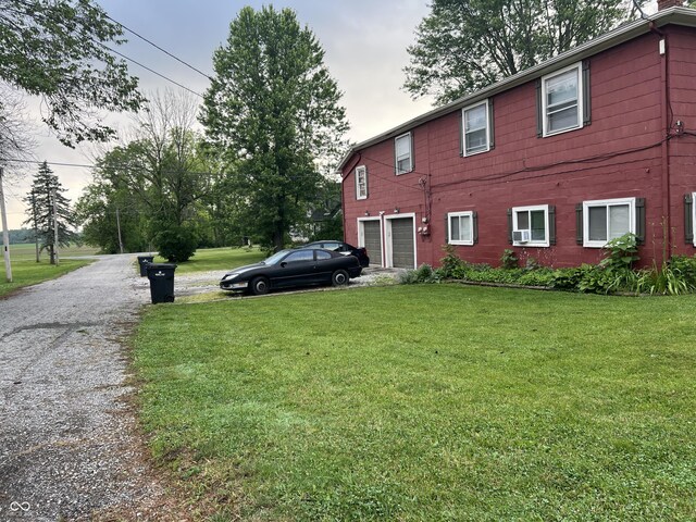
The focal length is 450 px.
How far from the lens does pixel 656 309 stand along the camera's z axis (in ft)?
23.1

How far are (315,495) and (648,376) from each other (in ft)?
10.7

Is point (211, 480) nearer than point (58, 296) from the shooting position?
Yes

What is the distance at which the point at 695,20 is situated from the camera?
8.70 meters

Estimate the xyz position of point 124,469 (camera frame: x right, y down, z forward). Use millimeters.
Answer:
(-1455, 1356, 2904)

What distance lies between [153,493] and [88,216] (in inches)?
2751

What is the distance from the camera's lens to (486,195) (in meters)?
13.5

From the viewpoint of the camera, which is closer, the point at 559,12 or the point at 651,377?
the point at 651,377

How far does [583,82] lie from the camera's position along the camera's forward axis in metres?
10.4

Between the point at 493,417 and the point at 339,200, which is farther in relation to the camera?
the point at 339,200

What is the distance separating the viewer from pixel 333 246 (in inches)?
720

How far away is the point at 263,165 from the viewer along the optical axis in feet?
86.5

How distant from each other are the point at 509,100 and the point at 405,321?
27.5 ft

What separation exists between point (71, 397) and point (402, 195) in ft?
48.4

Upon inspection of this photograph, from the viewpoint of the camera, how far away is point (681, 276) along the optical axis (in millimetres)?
8672

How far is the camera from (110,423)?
366 centimetres

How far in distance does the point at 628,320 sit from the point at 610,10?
21.6 metres

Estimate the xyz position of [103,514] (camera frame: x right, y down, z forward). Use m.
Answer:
(-1.32, 1.38, 2.42)

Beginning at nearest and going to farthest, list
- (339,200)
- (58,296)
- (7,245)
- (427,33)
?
1. (58,296)
2. (7,245)
3. (427,33)
4. (339,200)

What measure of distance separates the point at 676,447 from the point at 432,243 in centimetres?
1378

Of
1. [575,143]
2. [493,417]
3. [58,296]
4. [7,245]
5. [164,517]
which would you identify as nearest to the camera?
[164,517]

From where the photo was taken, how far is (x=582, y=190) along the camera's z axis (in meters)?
10.6

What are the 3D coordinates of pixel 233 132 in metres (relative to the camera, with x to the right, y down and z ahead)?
(-7.05, -7.92, 27.42)
